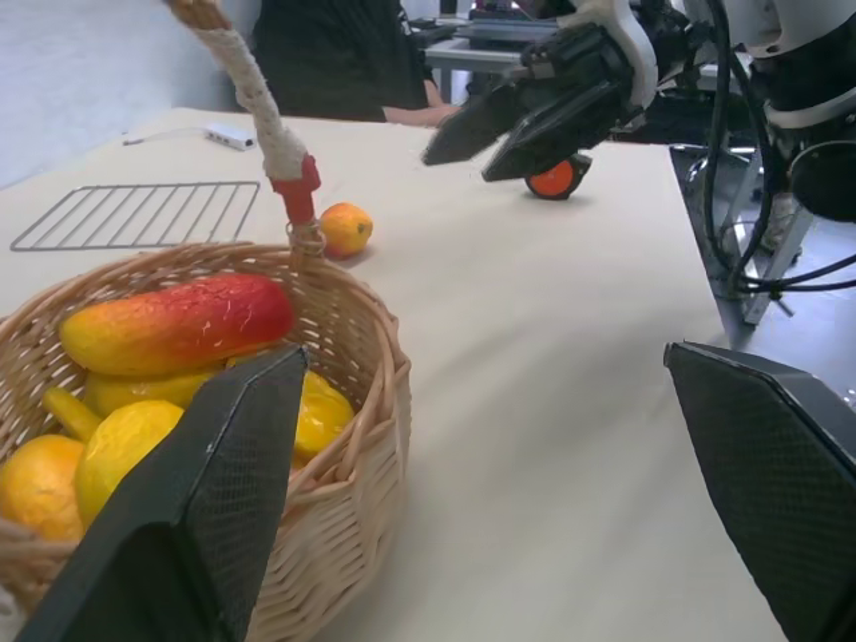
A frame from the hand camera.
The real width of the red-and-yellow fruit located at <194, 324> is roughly 43 mm.
